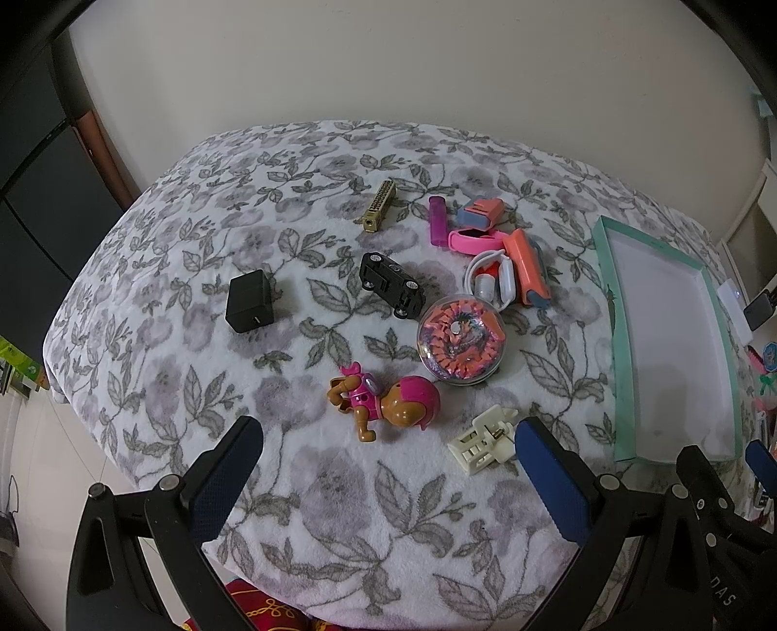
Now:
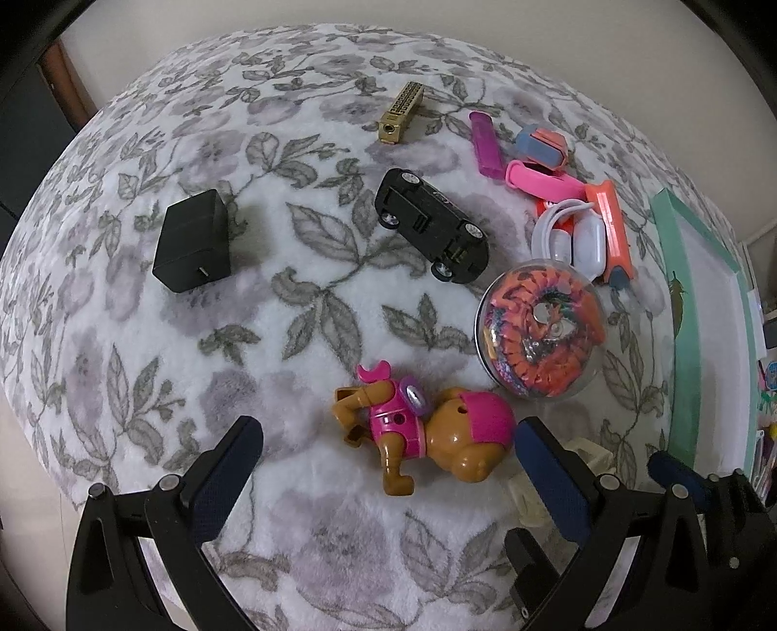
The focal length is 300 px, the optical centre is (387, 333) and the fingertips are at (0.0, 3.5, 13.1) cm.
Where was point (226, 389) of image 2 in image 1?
[270, 387]
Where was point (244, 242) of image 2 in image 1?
[282, 303]
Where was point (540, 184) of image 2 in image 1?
[469, 245]
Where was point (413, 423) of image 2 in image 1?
[373, 399]
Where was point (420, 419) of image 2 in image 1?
[377, 397]
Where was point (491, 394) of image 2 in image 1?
[421, 378]
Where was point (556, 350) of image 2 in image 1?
[468, 349]
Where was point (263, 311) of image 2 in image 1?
[294, 343]
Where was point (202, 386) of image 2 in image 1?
[255, 386]
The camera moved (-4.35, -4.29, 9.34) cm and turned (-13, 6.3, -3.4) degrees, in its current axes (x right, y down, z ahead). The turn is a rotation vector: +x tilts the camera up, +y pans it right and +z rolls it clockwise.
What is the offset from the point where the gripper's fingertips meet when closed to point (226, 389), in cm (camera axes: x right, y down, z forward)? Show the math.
Match in image 1: (270, 387)
Lens distortion: large, but it mostly cancels out here
Without the rotation = (270, 387) rotated by (13, -6.3, 3.4) degrees = (231, 311)
Disparity in y = 311 - 389 = -78 px
Pixels from centre = 311 - 333 = -22 px
Depth = (focal length × move down - pixels from centre × move ahead) / disparity = (300 × (-4.29) - (-22) × 9.34) / (-78) = (-1287 - (-205.48)) / (-78) = -1081.52 / (-78) = 13.9 cm
Right of the camera ≈ -8.5 cm
Down from the camera ≈ 2.9 cm
Offset = (right, down, depth) - fingertips = (-8.5, 2.9, 13.9) - (0.0, 3.5, 13.1) = (-8.5, -0.6, 0.8) cm
Would the fingertips close on that exact spot? no
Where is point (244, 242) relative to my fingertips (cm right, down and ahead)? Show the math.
Match in image 1: (282, 303)
Lens distortion: too large to triangulate
Depth by eye ≈ 15.7 cm
Right of the camera ≈ -8.4 cm
Down from the camera ≈ -5.4 cm
Offset = (right, down, depth) - fingertips = (-8.4, -5.4, 15.7) - (0.0, 3.5, 13.1) = (-8.4, -8.9, 2.6) cm
Would the fingertips close on that exact spot? no
